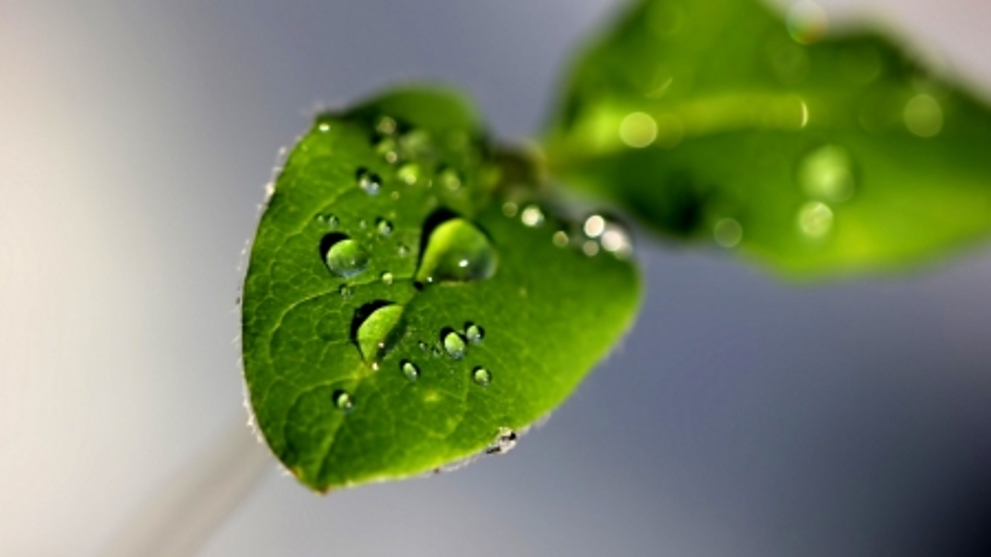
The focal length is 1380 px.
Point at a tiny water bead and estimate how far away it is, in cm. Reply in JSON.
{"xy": [456, 254], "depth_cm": 8.0}
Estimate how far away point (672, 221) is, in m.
0.103
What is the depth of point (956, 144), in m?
0.105
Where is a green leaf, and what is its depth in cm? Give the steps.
Position in the image: (415, 296)
Opposite edges: (300, 481), (498, 159)
Span in pixels = √((498 - 300)² + (481 - 159)²) = 378 px
Physical span ≈ 2.0 cm
Distance from the camera = focal length · physical span / span in pixels = 1380 · 2.0 / 378 = 7.3 cm
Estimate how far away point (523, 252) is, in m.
0.085
